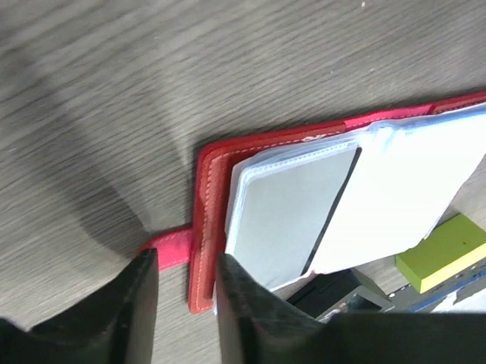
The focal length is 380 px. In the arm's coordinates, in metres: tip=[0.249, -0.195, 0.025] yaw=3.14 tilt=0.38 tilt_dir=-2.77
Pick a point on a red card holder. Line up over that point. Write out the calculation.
Red card holder: at (192, 244)
Going straight down, the gripper lands at: (175, 239)
Error right in the image ~ 0.007 m
Error up in the image ~ -0.004 m
Image right, in the arm's axes = (cos(yaw), sin(yaw)) = (cos(3.14), sin(3.14)) = (-1.000, 0.002)
Image up, in the arm's axes = (-sin(yaw), cos(yaw)) = (-0.002, -1.000)
Move = error right * image right + error up * image up = 0.007 * (-1.000, 0.002) + (-0.004) * (-0.002, -1.000) = (-0.007, 0.004) m
Target = tip + move = (0.249, -0.195) + (-0.007, 0.004) = (0.242, -0.191) m
Distance to move = sqrt((-0.007)**2 + 0.004**2) = 0.008 m
Lined up to begin with (within 0.02 m)? 0.008 < 0.02, so yes
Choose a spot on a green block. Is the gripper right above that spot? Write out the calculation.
Green block: at (456, 246)
Going straight down, the gripper lands at: (175, 239)
Error right in the image ~ 0.182 m
Error up in the image ~ -0.061 m
Image right, in the arm's axes = (cos(yaw), sin(yaw)) = (cos(3.14), sin(3.14)) = (-1.000, 0.002)
Image up, in the arm's axes = (-sin(yaw), cos(yaw)) = (-0.002, -1.000)
Move = error right * image right + error up * image up = 0.182 * (-1.000, 0.002) + (-0.061) * (-0.002, -1.000) = (-0.182, 0.061) m
Target = tip + move = (0.249, -0.195) + (-0.182, 0.061) = (0.067, -0.134) m
Distance to move = sqrt((-0.182)**2 + 0.061**2) = 0.192 m
Lined up (within 0.02 m)? 0.192 >= 0.02, so no
